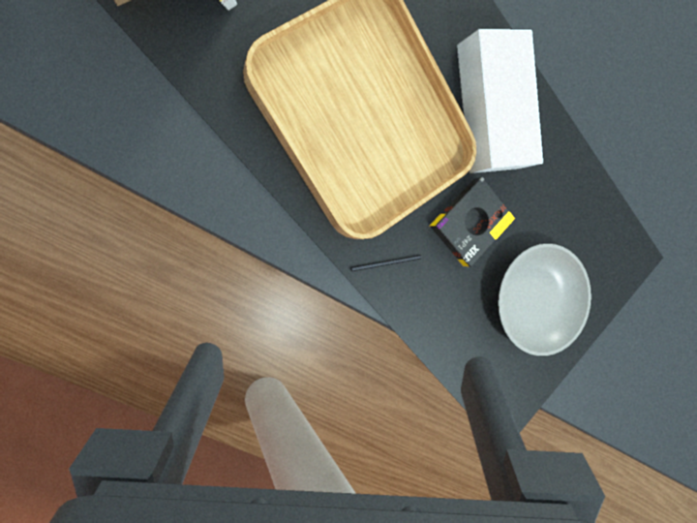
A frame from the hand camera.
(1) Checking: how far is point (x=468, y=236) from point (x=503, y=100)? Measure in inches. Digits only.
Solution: 5.0
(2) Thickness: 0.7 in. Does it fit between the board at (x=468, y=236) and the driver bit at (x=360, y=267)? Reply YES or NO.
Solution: YES
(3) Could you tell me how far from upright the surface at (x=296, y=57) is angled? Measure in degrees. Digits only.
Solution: 90
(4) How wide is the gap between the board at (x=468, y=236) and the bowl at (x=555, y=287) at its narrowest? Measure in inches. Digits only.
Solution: 1.0
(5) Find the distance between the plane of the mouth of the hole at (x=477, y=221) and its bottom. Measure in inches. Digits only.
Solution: 0.5
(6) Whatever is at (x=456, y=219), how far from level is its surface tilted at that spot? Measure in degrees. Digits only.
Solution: 0
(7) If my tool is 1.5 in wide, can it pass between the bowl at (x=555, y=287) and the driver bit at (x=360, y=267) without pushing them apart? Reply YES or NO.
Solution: YES
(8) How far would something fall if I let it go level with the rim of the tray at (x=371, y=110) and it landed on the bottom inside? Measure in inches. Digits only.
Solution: 0.7
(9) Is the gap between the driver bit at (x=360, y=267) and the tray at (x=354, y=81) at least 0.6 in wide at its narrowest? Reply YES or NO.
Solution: YES
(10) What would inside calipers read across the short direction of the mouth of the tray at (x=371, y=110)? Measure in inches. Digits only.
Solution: 5.8
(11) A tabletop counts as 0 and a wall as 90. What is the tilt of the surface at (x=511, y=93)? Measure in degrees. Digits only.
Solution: 0
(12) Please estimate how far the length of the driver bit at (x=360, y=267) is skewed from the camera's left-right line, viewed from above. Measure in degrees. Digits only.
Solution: 9
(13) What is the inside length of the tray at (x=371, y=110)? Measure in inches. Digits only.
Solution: 7.0
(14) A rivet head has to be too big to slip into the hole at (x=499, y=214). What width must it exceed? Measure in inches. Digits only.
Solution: 0.3
